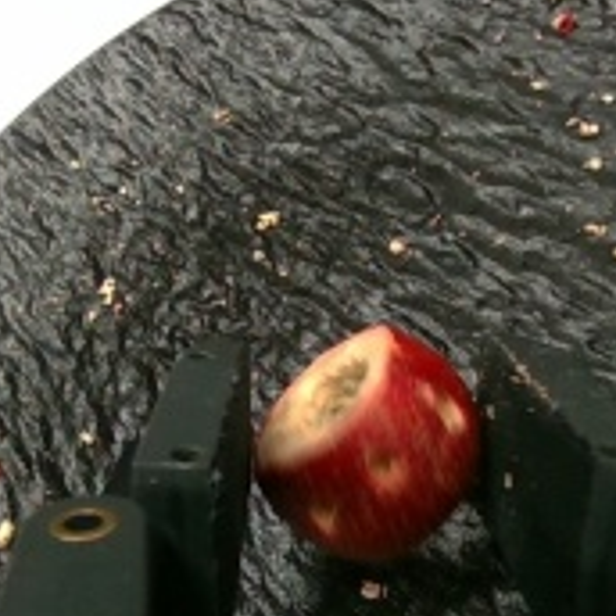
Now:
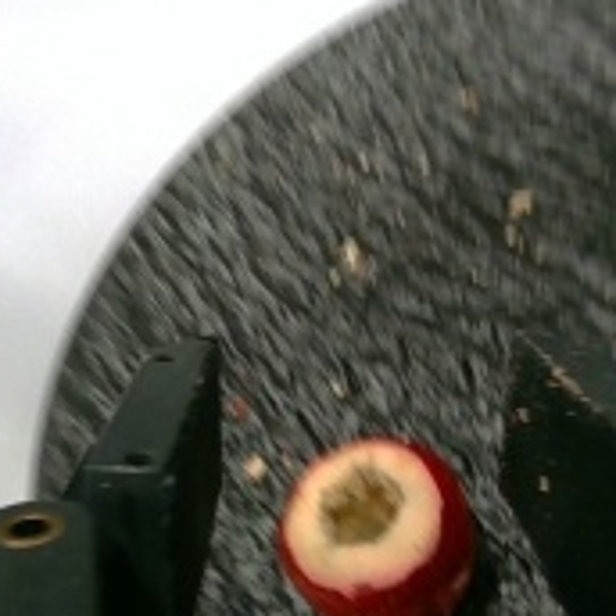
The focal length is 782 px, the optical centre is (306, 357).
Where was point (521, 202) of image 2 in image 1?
[268, 217]
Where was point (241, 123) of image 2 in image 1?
out of view
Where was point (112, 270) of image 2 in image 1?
out of view
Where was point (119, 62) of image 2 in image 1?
out of view
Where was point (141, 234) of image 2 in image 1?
out of view
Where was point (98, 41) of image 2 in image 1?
out of view
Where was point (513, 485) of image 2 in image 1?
on the gripper
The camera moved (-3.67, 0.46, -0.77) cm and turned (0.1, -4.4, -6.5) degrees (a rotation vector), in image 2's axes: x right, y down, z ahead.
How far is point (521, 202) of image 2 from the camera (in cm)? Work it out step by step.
Same point in image 1: (268, 217)
Lens distortion: small
Corrected for the turn = (268, 217) rotated by (-0.1, 4.4, 6.5) degrees = (344, 218)
Parallax in x = 344 - 521 = -177 px
Pixels from centre = 344 - 306 = 38 px
Depth = (focal length × move right - pixels from centre × move ahead) / parallax = (782 × (-3.67) - 38 × (-0.77)) / (-177) = (-2869.94 - (-29.26)) / (-177) = -2840.68 / (-177) = 16.0 cm
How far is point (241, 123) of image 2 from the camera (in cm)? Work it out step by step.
Same point in image 1: out of view, so can't triangulate
Depth by eye ≈ 19.8 cm
